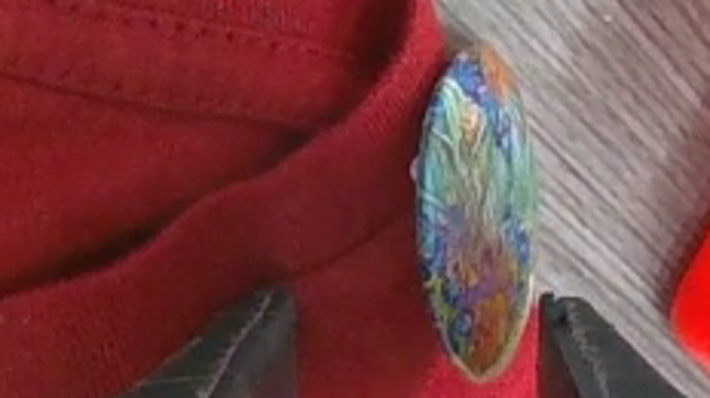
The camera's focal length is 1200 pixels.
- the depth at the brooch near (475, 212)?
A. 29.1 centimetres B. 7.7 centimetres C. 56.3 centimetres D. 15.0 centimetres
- D.
